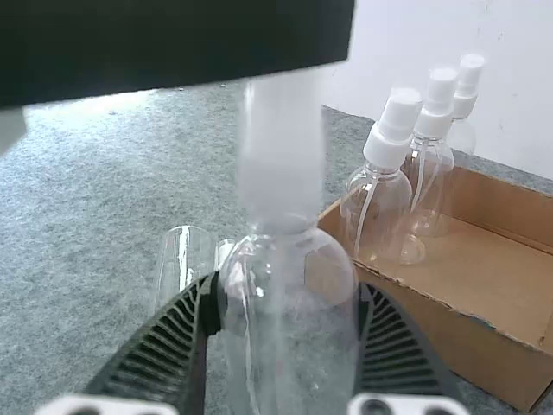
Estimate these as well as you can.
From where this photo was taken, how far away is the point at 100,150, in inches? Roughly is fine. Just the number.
19
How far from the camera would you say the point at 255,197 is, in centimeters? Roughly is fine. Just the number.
11
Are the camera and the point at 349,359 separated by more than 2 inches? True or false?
True.
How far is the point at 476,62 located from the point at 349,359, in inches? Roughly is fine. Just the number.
19
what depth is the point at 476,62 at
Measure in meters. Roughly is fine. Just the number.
0.48
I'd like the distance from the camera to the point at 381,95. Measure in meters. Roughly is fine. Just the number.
0.58
